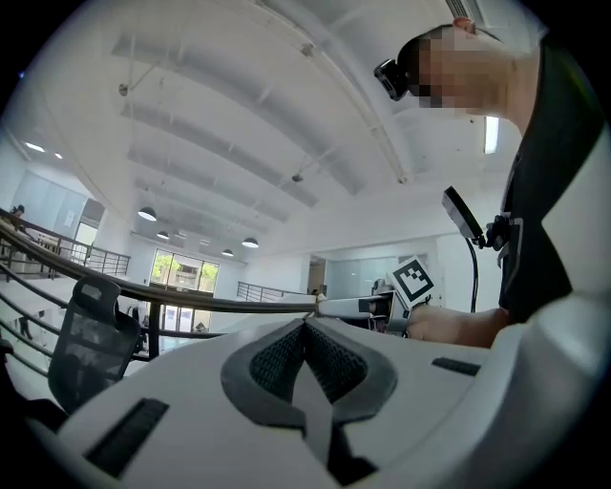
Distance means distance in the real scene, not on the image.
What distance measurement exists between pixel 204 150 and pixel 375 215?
13.946 ft

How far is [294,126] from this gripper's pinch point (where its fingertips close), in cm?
299.7

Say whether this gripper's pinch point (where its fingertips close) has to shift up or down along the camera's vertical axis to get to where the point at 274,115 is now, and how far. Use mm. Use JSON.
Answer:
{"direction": "up", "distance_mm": 2269}

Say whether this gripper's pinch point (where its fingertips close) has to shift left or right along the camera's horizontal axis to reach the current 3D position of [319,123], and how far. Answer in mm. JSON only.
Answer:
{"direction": "right", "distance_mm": 213}

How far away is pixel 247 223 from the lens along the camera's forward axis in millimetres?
5729

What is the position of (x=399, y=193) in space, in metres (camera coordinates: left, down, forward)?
(-2.142, -1.214, 2.890)

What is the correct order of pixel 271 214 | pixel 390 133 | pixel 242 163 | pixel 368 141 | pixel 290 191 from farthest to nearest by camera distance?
pixel 271 214, pixel 290 191, pixel 242 163, pixel 368 141, pixel 390 133

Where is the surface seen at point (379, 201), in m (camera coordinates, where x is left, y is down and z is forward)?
(-1.762, -1.087, 3.195)

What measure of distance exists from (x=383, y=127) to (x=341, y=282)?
491.1 centimetres

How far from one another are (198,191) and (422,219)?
247.25 inches

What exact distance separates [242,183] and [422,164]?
181.07 inches

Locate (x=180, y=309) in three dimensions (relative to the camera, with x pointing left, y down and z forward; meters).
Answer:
(6.367, 3.252, 5.598)

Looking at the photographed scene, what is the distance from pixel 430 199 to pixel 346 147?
2057mm

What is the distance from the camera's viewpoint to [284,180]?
3556mm

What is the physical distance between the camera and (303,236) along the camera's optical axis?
4625 mm

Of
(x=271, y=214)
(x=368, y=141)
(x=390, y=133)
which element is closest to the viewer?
(x=390, y=133)

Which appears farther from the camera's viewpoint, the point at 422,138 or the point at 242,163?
the point at 242,163

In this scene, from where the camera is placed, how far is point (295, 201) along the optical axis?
453.6cm

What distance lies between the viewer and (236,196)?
4.271m

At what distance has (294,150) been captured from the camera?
2759 millimetres

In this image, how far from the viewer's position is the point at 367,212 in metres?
3.355

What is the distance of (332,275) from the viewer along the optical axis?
569.3 cm

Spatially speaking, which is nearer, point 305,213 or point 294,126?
point 294,126

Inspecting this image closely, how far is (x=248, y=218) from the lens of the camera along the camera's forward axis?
5.503 meters

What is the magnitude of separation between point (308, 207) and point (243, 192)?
7.132 feet

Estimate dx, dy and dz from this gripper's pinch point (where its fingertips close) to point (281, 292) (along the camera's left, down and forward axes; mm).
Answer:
(918, 1629, 4887)

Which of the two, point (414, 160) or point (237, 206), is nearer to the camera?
point (414, 160)
